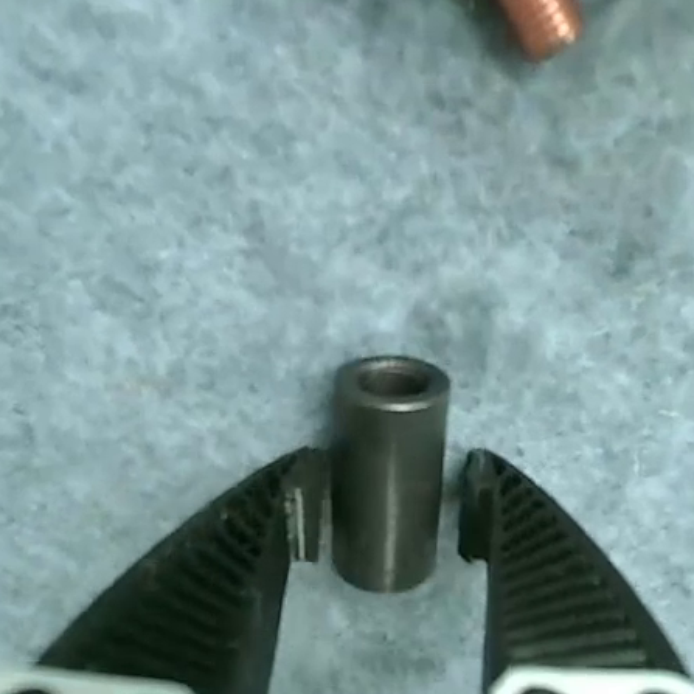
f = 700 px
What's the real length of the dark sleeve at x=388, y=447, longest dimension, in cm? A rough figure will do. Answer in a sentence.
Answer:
Measured end to end, the dark sleeve at x=388, y=447 is approximately 4 cm.
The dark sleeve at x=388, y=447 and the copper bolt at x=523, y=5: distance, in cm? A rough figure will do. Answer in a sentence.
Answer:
Between the dark sleeve at x=388, y=447 and the copper bolt at x=523, y=5, the distance is 6 cm.
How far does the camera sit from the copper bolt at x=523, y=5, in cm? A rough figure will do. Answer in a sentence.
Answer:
The distance from the camera to the copper bolt at x=523, y=5 comes out to 9 cm.
